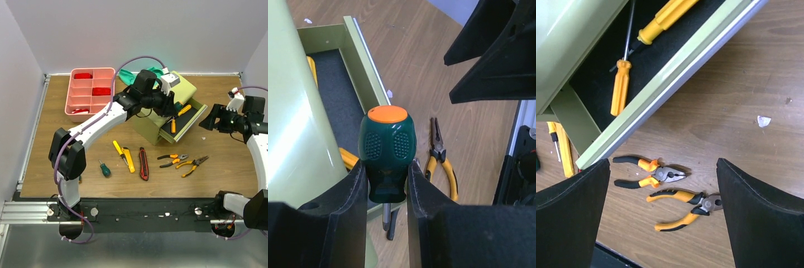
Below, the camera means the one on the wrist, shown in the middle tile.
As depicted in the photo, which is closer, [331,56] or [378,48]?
[331,56]

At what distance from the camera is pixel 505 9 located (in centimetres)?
22.9

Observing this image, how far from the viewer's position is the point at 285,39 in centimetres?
19.0

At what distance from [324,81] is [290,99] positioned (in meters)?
0.129

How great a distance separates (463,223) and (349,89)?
11.81 inches

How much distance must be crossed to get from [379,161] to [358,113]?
0.194m

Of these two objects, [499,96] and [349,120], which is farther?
[349,120]

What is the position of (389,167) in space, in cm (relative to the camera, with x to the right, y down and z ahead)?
(-0.7, 1.9, 12.3)

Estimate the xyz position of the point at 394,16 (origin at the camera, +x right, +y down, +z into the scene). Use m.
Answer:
(-0.017, -0.252, 0.470)

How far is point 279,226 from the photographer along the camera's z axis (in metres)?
0.037

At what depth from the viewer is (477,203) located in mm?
450

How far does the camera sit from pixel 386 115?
0.400 feet

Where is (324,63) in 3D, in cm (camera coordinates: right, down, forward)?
(-10.9, -9.9, 30.5)

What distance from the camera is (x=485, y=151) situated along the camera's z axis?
467 millimetres

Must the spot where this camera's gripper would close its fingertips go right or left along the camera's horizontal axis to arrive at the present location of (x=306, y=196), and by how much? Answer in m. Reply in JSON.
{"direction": "left", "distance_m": 0.063}

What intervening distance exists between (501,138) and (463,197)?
6.63 inches

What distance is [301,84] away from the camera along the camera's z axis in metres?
0.185

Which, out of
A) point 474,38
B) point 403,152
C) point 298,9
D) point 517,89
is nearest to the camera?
point 403,152

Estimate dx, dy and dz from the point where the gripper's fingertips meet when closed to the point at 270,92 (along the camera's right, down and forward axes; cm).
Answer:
(-9.6, -5.4, 2.2)

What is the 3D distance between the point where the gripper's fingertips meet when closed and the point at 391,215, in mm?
241

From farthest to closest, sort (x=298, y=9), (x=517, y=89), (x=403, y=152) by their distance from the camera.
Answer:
(x=298, y=9) > (x=517, y=89) > (x=403, y=152)

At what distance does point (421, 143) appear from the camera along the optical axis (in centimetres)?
41.8

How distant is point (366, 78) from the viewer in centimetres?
26.6

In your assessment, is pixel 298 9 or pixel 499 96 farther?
pixel 298 9

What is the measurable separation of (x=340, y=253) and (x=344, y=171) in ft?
0.412

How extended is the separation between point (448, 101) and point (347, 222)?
1.388 ft

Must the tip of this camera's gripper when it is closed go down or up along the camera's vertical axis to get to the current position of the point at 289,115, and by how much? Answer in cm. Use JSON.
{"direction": "up", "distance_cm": 3.5}
